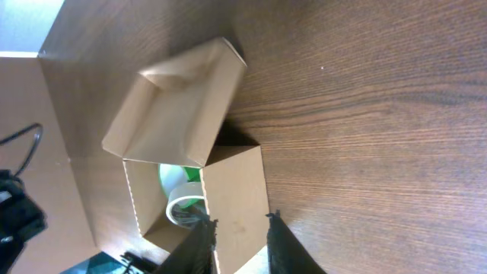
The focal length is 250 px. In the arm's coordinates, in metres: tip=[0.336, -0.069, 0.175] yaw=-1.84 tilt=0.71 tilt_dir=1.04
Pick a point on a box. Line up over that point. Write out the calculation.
Box: pixel (164, 126)
Spot straight below the gripper: (367, 134)
Offset right in the picture ≈ -0.238 m
Offset up in the picture ≈ -0.016 m (measured in the arm's xy plane; from this camera angle, the point appears above the landing spot)
Picture right, in the arm's axes = (cos(yaw), sin(yaw)) = (cos(-1.84), sin(-1.84)) = (-0.266, -0.964)
Picture up, in the arm's axes = (-sin(yaw), cos(yaw)) = (0.964, -0.266)
Move = offset right × picture right + offset up × picture up = -0.238 × (-0.266, -0.964) + (-0.016) × (0.964, -0.266) = (0.048, 0.234) m
Target = tip + move = (0.336, -0.069) + (0.048, 0.234) = (0.384, 0.165) m
Distance to move = √(0.048² + 0.234²) = 0.239 m
Already lined up (within 0.02 m)? 0.239 ≥ 0.02, so no
